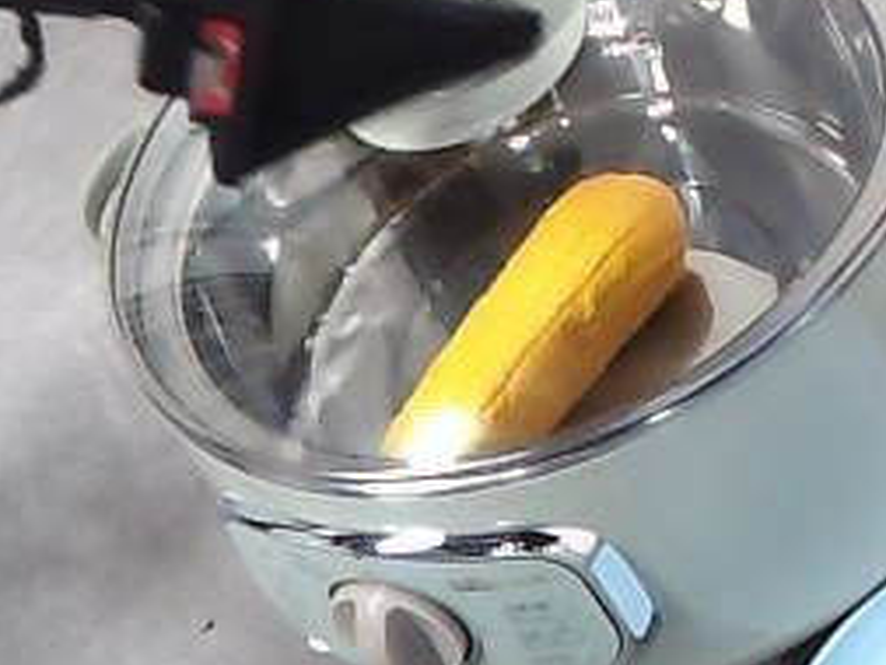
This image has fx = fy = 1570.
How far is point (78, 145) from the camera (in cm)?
76.8
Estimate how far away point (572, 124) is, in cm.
51.9
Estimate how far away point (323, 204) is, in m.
0.525
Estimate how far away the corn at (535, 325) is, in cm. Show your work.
Real span ≈ 4.3 cm
Edges: (489, 288), (598, 375)
Span in the image = √((598 − 489)² + (375 − 288)²) = 139 px
Depth = focal length × real span ÷ span in the image = 1570 × 4.3 ÷ 139 = 48.6 cm
